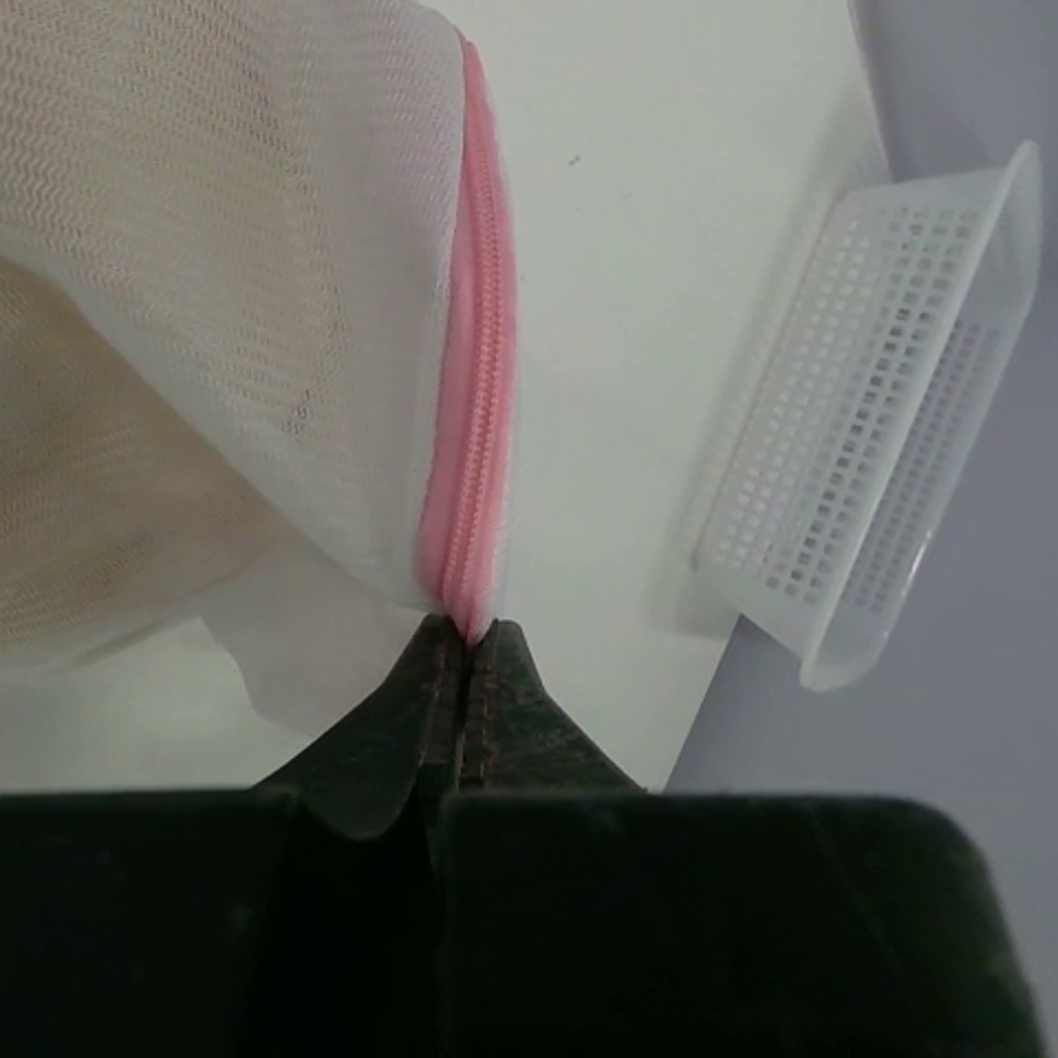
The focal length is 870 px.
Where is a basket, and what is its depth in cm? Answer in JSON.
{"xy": [913, 298], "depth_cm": 50.3}
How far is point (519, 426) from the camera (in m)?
0.369
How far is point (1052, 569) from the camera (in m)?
0.665
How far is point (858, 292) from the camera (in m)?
0.533
